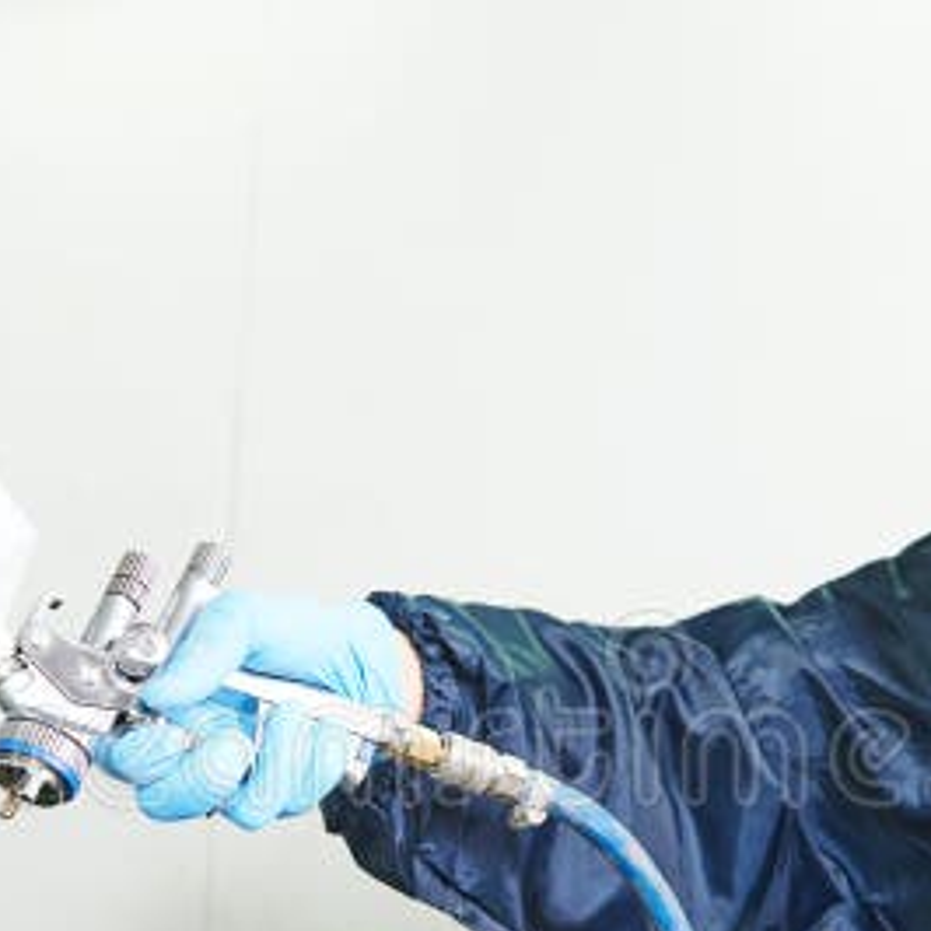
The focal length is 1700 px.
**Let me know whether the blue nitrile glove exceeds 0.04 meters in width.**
yes

